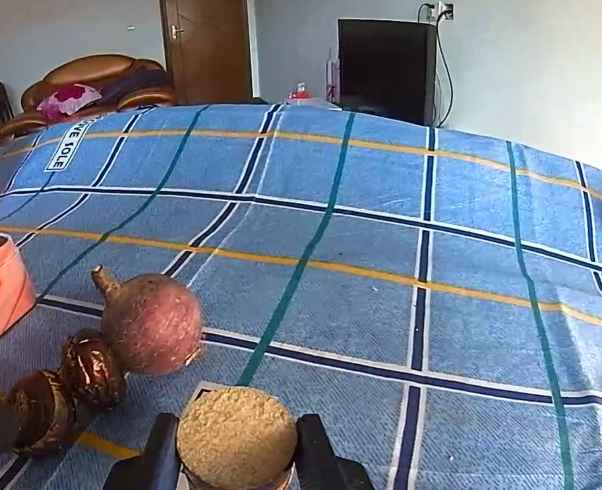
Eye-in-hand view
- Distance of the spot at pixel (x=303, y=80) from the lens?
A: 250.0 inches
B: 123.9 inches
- B
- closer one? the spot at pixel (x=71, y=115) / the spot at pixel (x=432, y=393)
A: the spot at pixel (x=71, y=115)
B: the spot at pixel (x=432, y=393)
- B
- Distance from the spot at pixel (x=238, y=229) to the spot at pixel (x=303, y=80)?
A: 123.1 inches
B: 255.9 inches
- A
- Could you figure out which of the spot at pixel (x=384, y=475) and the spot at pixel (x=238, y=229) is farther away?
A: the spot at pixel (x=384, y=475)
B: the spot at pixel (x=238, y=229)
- B
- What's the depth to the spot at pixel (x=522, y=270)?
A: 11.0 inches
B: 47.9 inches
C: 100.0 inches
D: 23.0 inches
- A
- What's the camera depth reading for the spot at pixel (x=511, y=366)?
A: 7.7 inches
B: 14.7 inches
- A
